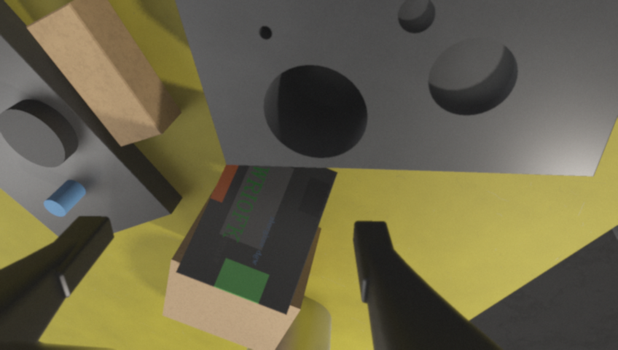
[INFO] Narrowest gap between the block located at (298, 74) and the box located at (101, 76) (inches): 2.3 inches
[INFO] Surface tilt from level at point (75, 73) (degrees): 0 deg
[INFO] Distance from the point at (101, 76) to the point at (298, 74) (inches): 4.4 inches
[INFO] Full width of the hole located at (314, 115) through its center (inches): 1.8 inches
